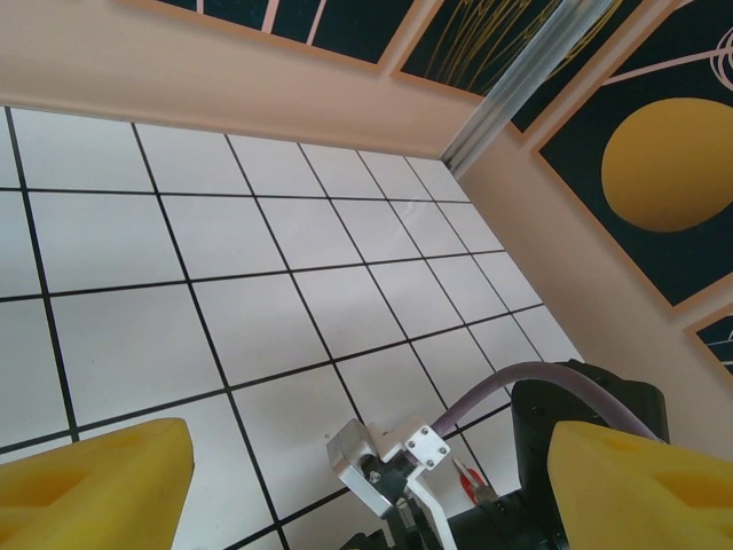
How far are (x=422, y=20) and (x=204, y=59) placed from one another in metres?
0.273

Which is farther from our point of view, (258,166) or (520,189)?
(520,189)

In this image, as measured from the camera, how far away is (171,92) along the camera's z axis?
1.563 ft

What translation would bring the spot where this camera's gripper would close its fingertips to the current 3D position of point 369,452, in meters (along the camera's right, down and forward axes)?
(0.001, 0.053, 0.133)

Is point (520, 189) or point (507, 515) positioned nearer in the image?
point (507, 515)

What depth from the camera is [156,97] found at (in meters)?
0.472

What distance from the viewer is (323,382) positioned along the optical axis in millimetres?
387

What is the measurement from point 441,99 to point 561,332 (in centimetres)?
39.7

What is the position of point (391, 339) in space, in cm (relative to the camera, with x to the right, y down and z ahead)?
(2.7, 6.3, 46.0)

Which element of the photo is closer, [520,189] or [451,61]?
[451,61]

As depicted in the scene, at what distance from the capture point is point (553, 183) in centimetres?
72.5

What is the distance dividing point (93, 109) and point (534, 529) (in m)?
0.513

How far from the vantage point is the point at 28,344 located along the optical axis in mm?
288

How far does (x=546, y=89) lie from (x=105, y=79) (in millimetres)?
621

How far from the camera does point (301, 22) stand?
0.487 m

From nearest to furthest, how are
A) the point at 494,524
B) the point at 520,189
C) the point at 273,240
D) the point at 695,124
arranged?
1. the point at 494,524
2. the point at 273,240
3. the point at 695,124
4. the point at 520,189

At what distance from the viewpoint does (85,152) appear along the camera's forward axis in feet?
1.317

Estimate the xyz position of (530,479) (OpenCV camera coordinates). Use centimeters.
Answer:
(8.5, 10.3, 23.0)

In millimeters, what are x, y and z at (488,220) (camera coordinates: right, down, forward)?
(224, -103, 818)

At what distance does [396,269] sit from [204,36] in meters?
0.316

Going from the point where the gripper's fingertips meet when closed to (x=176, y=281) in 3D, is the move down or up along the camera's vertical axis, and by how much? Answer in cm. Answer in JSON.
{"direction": "up", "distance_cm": 3.1}

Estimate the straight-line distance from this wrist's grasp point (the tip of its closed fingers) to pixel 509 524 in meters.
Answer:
0.195

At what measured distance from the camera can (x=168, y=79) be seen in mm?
464

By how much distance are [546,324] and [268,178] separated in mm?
424

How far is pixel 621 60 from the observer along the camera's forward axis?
2.089 feet

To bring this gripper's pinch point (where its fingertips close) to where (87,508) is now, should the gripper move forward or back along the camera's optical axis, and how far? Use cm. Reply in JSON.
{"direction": "back", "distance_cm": 3.3}

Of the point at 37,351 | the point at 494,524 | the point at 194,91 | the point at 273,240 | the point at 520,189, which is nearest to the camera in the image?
the point at 494,524
